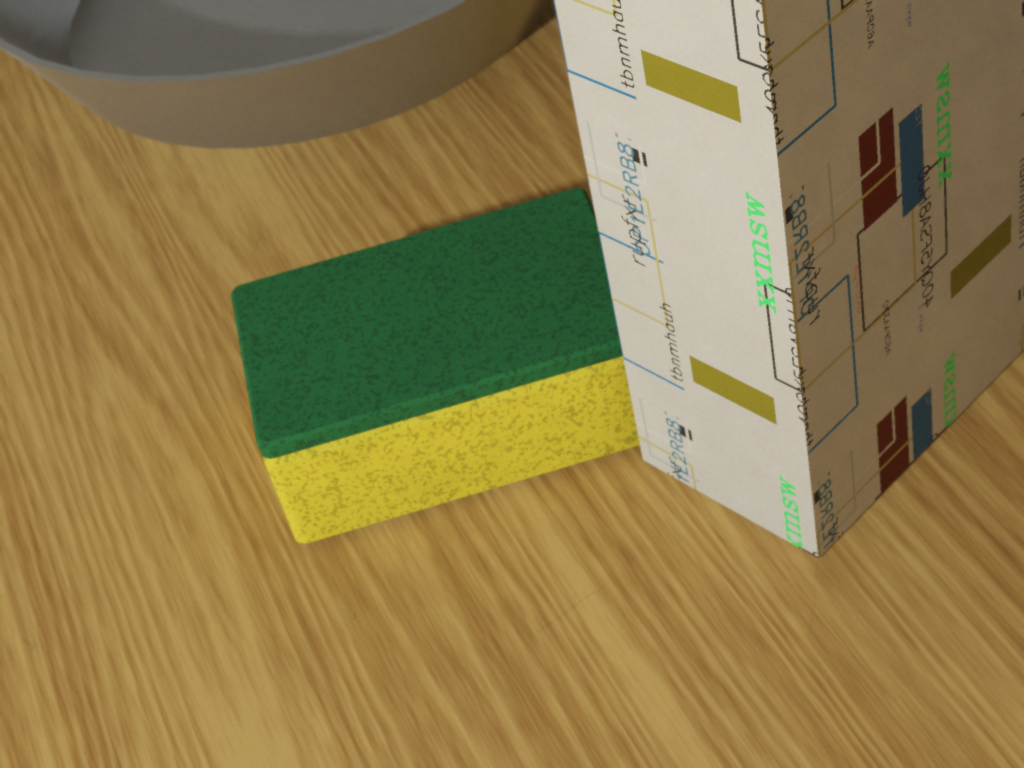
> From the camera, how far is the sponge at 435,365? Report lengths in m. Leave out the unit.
0.461
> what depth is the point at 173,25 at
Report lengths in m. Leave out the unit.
0.673
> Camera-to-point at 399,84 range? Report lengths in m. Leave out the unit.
0.594
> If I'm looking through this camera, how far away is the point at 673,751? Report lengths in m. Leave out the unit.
0.413
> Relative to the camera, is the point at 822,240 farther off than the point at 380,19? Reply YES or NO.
NO
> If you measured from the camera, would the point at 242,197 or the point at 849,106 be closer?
point at 849,106
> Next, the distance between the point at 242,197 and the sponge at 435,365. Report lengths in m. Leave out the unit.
0.161
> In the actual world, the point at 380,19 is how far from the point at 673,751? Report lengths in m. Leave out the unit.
0.329
